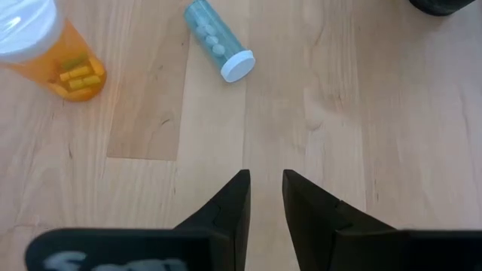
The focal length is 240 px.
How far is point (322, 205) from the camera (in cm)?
7.1
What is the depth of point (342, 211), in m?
0.066
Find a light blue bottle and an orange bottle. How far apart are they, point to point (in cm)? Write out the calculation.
Light blue bottle: pixel (235, 60), depth ≈ 16.6 cm
Orange bottle: pixel (46, 52), depth ≈ 11.8 cm
Gap across the image ≈ 9.2 cm
Depth gap = 16.6 − 11.8 = 4.8 cm
Total distance = √(gap across the image² + depth gap²) = √(9.2² + 4.8²) = 10.4 cm
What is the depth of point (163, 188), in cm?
16.5
